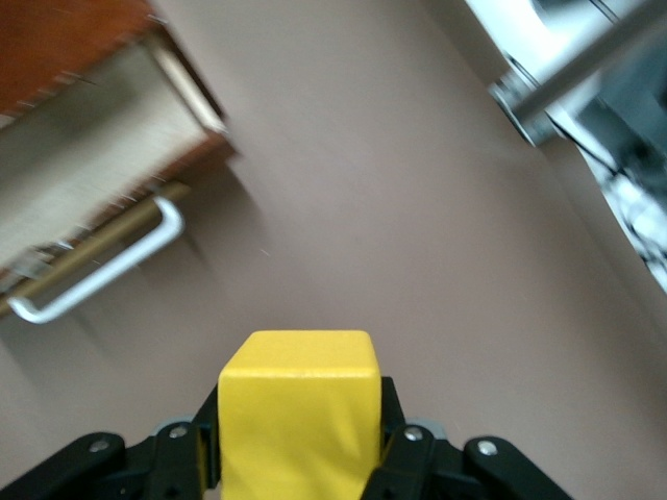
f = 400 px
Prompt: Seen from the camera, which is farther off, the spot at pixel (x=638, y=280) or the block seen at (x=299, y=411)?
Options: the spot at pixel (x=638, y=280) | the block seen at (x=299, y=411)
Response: the spot at pixel (x=638, y=280)

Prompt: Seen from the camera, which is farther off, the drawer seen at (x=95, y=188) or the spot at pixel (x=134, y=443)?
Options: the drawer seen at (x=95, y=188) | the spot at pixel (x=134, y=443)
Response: the spot at pixel (x=134, y=443)

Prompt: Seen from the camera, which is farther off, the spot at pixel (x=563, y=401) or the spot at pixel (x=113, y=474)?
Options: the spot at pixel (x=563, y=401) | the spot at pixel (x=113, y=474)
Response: the spot at pixel (x=563, y=401)

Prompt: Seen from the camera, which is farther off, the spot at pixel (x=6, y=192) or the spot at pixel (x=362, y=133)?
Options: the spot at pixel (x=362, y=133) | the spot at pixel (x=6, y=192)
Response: the spot at pixel (x=362, y=133)

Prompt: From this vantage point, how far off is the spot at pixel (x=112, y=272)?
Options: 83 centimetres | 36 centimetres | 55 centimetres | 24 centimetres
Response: 36 centimetres

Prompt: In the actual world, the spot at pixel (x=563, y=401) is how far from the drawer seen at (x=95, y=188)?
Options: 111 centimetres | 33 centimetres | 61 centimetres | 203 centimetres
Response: 61 centimetres

